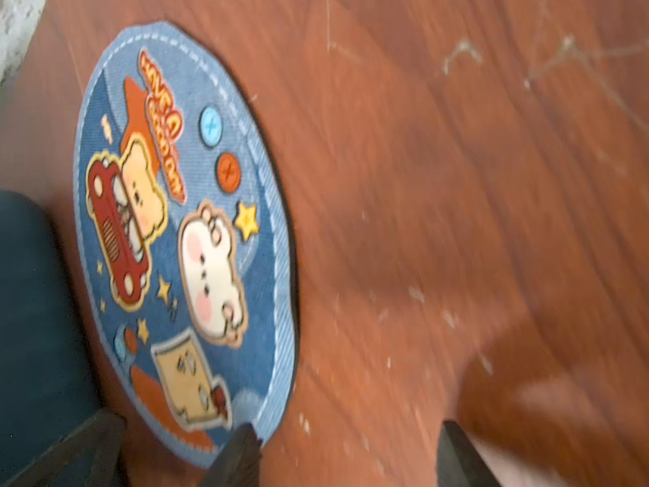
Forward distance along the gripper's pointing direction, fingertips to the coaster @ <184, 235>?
Measured along the approach axis, the fingertips are short of the coaster @ <184, 235> by 0.078 m.

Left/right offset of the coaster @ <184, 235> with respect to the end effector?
Relative to the jaws, the side-to-side position of the coaster @ <184, 235> is 0.068 m left.

